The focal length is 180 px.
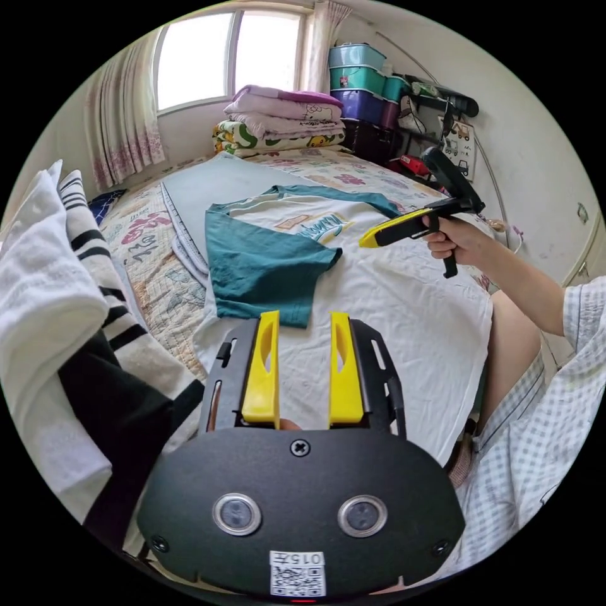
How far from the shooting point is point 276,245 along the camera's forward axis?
379mm

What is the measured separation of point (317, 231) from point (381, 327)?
0.29 metres

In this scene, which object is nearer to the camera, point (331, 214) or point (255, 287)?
point (255, 287)

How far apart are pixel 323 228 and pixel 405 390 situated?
1.350 feet

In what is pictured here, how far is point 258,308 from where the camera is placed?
285 millimetres

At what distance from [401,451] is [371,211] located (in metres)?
0.65

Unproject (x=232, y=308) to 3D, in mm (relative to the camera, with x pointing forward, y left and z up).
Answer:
(284, 121, 1)

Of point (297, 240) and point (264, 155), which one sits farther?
point (264, 155)

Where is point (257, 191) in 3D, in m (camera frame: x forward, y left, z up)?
(0.577, 0.178, 0.448)

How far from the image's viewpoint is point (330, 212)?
1.614ft

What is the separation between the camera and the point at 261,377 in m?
0.08

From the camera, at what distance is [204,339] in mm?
267

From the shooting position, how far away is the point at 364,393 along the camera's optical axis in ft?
0.23

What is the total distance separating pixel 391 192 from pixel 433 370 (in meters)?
0.92

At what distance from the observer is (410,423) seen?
20.3 centimetres

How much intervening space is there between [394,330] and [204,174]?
4.067 ft

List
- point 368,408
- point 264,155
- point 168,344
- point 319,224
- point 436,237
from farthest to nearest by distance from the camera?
point 264,155 > point 319,224 > point 168,344 > point 436,237 > point 368,408

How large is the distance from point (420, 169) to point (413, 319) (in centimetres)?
235.8

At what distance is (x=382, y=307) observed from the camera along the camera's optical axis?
1.028 feet

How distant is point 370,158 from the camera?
158.6cm

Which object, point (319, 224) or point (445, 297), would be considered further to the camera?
point (319, 224)

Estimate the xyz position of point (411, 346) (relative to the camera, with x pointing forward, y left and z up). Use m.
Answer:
(0.273, -0.187, -0.066)

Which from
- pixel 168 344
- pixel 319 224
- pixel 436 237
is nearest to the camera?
pixel 436 237
